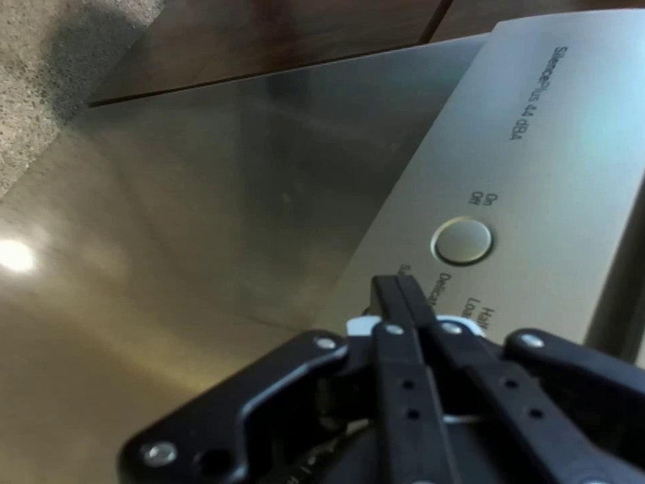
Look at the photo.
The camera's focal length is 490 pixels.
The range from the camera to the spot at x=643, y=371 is 11.0 centimetres.
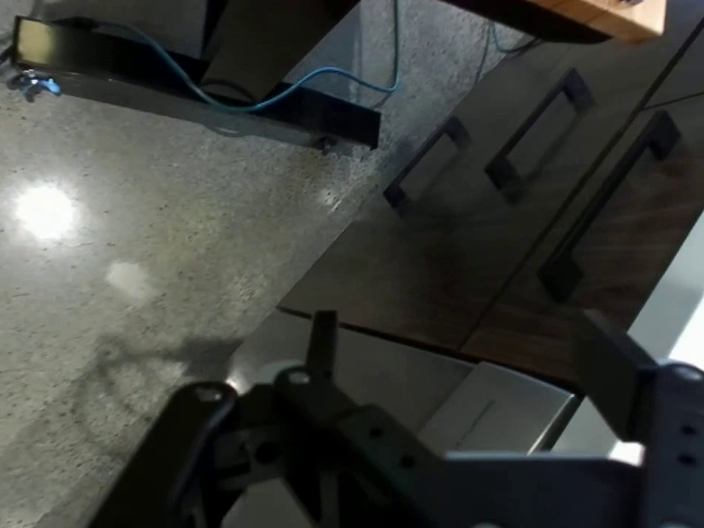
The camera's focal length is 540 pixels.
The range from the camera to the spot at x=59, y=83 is 90.0 centimetres.
